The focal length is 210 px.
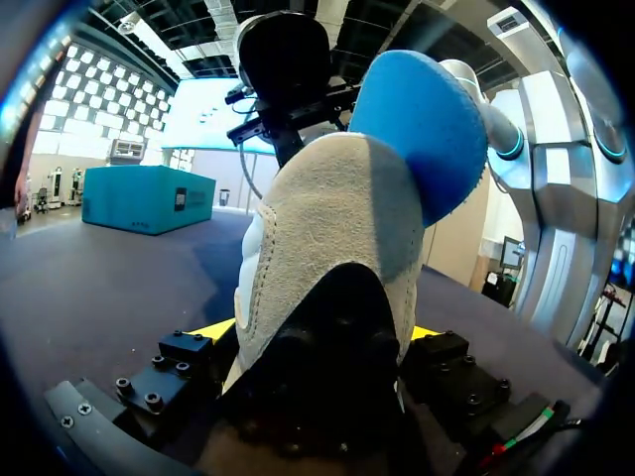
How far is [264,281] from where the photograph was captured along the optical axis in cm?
7.0

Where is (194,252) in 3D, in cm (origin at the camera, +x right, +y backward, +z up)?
(-19.1, -29.3, -1.5)

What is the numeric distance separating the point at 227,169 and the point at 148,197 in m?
2.102

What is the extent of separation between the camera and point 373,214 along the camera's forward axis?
0.070 m

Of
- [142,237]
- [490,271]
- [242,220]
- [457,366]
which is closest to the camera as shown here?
[457,366]

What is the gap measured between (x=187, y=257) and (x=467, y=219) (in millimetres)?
2879

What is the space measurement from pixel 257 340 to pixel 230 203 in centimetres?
240.2

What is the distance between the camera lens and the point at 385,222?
0.070m

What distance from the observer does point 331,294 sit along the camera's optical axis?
0.064 meters

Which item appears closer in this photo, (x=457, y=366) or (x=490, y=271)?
(x=457, y=366)

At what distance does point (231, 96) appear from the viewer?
16.5cm

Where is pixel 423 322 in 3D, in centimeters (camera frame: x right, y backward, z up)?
(11.5, -19.3, -8.6)

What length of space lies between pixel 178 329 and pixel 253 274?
0.104 metres

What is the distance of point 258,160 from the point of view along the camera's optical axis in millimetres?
2128

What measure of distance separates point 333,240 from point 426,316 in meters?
0.204

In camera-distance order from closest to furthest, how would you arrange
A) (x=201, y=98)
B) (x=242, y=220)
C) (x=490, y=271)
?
(x=242, y=220), (x=201, y=98), (x=490, y=271)

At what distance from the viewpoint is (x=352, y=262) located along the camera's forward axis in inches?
2.62

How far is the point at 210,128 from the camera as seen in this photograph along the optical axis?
50.57 inches

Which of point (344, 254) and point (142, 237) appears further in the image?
point (142, 237)

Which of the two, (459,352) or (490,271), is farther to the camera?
(490,271)

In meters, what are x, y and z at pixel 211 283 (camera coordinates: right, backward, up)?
(-0.114, -0.207, -0.044)

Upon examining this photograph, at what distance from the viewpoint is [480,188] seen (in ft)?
6.806

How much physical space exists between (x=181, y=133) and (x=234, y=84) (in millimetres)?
576
